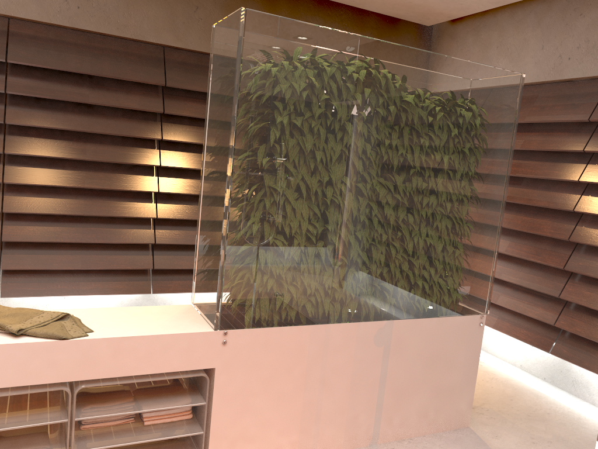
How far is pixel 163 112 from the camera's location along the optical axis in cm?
378

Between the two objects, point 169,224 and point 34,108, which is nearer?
point 34,108

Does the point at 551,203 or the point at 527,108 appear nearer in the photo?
the point at 551,203

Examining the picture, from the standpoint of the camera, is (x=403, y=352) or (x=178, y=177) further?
(x=178, y=177)

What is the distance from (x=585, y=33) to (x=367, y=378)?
2.66 m

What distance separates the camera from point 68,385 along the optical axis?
72.3 inches

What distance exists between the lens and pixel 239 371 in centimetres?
207

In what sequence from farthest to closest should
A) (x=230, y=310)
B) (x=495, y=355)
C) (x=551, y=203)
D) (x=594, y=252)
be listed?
(x=495, y=355)
(x=551, y=203)
(x=594, y=252)
(x=230, y=310)

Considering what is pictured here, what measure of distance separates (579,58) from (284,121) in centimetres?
244

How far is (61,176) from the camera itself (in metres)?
3.48

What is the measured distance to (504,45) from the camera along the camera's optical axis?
155 inches

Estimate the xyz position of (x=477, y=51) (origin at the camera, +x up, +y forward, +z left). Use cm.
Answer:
(139, 417, -144)

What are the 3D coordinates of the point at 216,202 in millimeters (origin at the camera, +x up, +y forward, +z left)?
(86, 2024, 323)

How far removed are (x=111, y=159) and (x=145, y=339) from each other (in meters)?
2.04

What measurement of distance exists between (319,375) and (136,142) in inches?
90.1

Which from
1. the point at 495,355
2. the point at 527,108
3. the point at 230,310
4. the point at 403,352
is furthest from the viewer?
the point at 495,355

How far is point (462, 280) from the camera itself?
2.53 meters

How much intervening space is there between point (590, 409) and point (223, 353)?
2.53 meters

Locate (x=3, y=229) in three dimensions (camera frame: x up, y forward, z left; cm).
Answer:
(-3, 338, 193)

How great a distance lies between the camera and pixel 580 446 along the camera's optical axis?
263cm

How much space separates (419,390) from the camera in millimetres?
2517

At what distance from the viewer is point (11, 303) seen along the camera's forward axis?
3.60 metres

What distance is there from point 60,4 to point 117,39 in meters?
0.40
